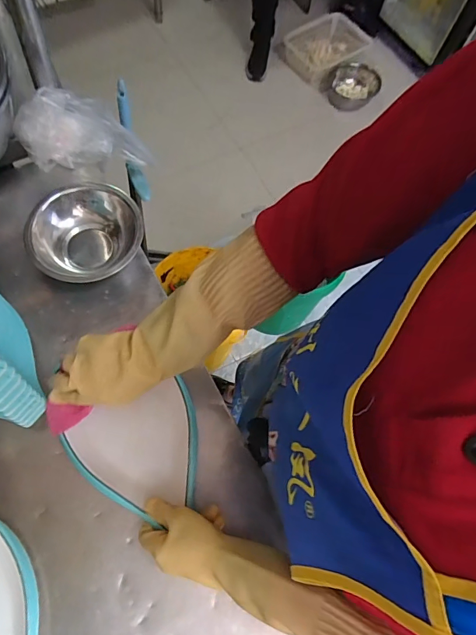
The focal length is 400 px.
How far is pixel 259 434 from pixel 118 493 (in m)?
0.187

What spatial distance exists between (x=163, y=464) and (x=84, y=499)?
0.364 ft

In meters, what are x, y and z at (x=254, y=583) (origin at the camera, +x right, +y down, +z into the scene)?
(0.012, 0.255, 0.354)

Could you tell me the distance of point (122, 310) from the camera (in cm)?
60.1

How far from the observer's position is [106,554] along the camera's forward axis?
0.435m

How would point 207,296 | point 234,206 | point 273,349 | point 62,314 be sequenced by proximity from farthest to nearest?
point 234,206 > point 273,349 > point 62,314 > point 207,296

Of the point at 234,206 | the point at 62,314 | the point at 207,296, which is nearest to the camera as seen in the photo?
the point at 207,296

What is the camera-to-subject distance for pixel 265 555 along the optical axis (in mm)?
373

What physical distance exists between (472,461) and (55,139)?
2.377 feet

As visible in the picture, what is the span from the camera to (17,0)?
56.2 centimetres

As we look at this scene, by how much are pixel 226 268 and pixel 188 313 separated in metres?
0.059

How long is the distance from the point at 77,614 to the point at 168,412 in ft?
0.862

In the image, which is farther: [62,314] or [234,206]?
[234,206]

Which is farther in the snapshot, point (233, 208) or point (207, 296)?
point (233, 208)

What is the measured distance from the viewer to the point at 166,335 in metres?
0.411

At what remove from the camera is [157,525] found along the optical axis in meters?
0.428

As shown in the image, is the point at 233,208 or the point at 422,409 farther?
the point at 233,208

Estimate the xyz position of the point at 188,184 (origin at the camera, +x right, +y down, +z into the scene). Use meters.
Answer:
(-0.290, -0.647, 2.146)

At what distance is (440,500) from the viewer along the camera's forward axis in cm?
17.8

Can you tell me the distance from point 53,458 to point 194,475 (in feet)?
0.614

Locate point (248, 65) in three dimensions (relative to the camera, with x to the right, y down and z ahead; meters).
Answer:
(0.004, -1.306, 2.406)

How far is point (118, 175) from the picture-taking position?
878 mm

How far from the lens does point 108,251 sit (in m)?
0.632
